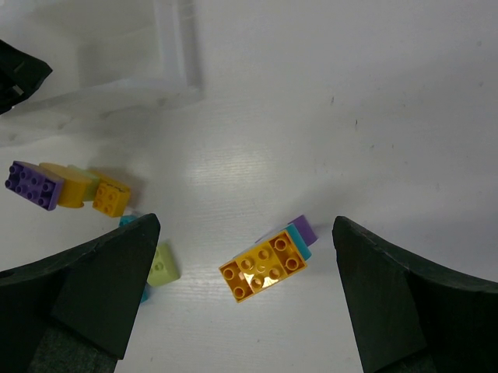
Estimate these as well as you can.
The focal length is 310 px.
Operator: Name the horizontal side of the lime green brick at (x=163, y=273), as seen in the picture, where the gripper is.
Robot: right
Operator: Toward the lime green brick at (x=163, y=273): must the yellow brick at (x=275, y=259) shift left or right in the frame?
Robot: left
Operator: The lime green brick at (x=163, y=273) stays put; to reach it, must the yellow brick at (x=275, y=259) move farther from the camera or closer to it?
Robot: farther
